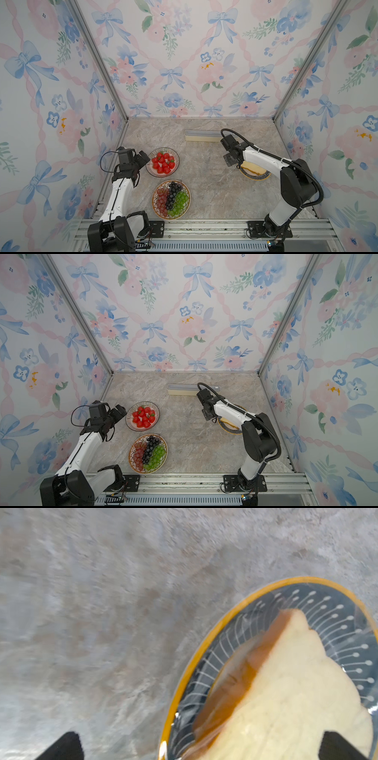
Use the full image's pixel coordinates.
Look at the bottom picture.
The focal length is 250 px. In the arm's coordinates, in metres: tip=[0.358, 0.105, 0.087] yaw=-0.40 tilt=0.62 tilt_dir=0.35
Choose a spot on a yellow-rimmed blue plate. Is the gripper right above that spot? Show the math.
Yellow-rimmed blue plate: pixel (321, 582)
Where the gripper would land: (152, 677)
Gap right in the image ~ 0.115 m
Gap up in the image ~ 0.059 m
Image right, in the arm's axes = (cos(yaw), sin(yaw)) = (cos(-0.40), sin(-0.40)) = (0.921, -0.389)
Image up, in the arm's axes = (-sin(yaw), cos(yaw)) = (0.389, 0.921)
Move = gap right * image right + gap up * image up = 0.115 * (0.921, -0.389) + 0.059 * (0.389, 0.921) = (0.129, 0.010) m
Goal = tip + move = (0.358, 0.105) + (0.129, 0.010) = (0.487, 0.115) m
Distance to move = sqrt(0.129**2 + 0.010**2) = 0.129 m
Lined up (within 0.02 m)? 0.129 >= 0.02, so no
